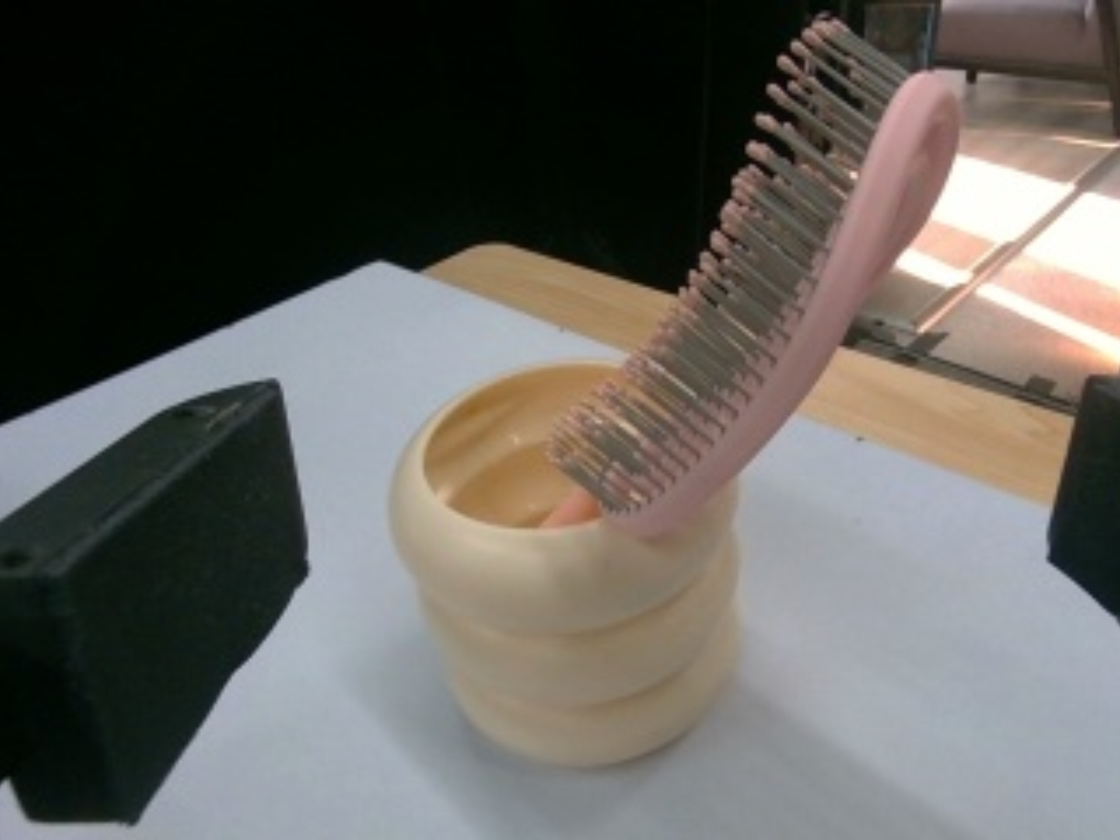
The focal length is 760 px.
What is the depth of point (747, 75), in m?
1.37
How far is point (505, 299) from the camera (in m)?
0.55
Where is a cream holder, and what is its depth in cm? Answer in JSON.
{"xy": [579, 614], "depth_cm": 19.6}
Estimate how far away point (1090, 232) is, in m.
2.12
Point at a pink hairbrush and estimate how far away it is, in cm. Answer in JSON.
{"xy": [827, 211], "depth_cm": 12.1}
